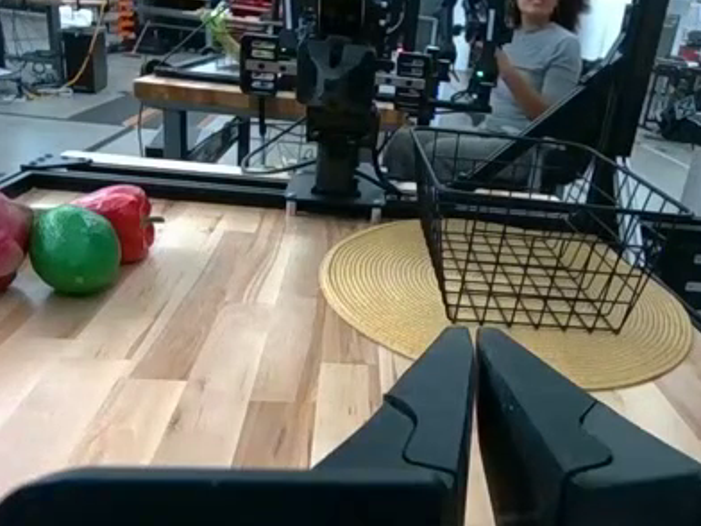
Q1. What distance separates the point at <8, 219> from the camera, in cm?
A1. 48.5 cm.

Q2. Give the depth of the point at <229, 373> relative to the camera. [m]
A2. 0.424 m.

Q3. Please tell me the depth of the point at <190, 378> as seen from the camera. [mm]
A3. 415 mm.

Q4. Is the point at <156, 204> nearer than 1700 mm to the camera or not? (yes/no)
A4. Yes.

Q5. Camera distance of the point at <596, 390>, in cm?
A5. 42.3 cm.

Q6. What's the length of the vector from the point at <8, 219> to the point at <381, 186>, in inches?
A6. 16.6 in.

